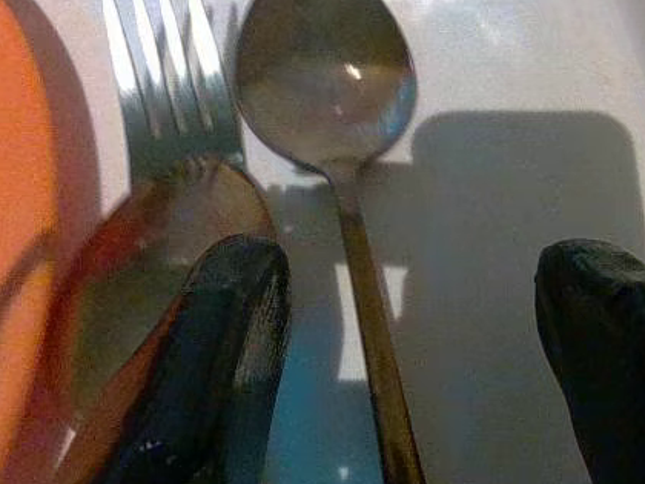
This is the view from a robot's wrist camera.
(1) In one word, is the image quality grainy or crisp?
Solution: Grainy
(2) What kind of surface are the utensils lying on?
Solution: A smooth white surface
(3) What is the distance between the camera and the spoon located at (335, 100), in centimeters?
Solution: It's about 12.9cm away.
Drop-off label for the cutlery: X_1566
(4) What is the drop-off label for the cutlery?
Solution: The drop-off label for the cutlery is X_1566.
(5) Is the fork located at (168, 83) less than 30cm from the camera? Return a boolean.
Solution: true
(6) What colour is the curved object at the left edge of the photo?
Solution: Bright orange
